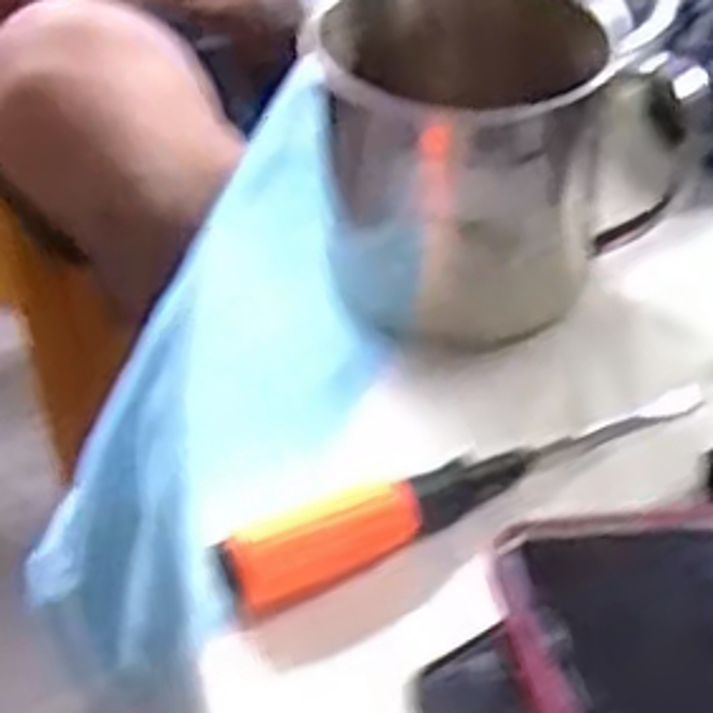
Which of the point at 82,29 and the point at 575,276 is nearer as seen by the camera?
the point at 575,276

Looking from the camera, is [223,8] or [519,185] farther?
[223,8]

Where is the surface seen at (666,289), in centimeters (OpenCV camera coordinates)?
(10.4, -2.2, 50.0)

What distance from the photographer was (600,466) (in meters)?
0.435

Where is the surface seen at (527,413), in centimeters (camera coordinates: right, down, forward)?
(5.4, 1.8, 46.6)

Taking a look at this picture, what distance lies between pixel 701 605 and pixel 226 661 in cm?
12.5

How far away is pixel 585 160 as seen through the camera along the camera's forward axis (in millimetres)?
485

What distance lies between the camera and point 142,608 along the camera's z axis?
53.7 cm

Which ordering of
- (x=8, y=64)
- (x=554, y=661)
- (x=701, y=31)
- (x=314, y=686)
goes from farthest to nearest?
(x=8, y=64), (x=701, y=31), (x=314, y=686), (x=554, y=661)

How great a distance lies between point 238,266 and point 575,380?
0.134 m

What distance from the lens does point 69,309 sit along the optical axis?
1.277 m

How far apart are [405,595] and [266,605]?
38mm

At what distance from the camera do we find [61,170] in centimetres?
83.7

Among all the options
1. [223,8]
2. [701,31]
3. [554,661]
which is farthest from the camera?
[223,8]

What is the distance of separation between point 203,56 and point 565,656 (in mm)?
643

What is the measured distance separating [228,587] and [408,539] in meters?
0.053

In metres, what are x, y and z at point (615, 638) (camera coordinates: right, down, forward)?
(0.066, 0.072, 0.373)

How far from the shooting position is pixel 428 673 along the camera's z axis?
0.374 meters

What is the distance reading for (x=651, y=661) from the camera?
371mm

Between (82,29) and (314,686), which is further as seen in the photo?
(82,29)

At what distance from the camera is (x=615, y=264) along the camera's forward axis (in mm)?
503

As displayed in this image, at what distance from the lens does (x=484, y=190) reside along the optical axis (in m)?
0.450

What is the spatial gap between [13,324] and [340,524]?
130.8cm
